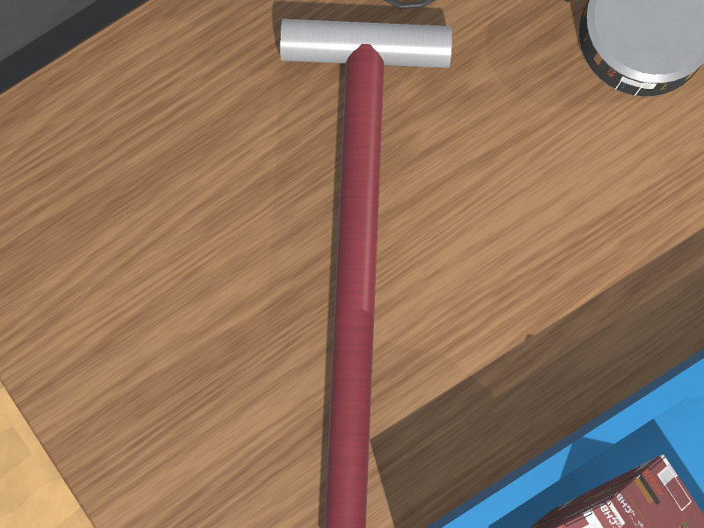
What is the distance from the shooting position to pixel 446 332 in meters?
0.750

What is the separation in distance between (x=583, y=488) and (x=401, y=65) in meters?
0.294

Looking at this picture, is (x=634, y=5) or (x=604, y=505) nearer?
(x=604, y=505)

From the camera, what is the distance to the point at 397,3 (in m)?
0.787

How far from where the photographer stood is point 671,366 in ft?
2.452

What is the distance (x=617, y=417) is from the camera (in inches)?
26.24

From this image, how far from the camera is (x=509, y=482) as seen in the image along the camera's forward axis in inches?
26.19

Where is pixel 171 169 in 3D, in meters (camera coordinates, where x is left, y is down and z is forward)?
(0.118, -0.062, 0.769)

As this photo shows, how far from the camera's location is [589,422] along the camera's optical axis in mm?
734

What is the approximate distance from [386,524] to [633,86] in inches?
12.57

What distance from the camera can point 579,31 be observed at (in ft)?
2.564

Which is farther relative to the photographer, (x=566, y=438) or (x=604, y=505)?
(x=566, y=438)

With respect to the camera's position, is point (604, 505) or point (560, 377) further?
point (560, 377)

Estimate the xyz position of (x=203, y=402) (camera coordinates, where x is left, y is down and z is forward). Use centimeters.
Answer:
(9.3, 8.7, 74.1)

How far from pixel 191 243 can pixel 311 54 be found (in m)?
0.145

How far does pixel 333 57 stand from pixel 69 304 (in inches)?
9.13

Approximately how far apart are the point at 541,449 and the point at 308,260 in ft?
0.620

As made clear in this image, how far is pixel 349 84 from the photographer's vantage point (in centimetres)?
75.9

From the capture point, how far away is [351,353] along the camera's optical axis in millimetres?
722

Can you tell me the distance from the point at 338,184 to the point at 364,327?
0.332ft

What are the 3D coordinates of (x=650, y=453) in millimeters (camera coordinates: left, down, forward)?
(-186, 118, 734)
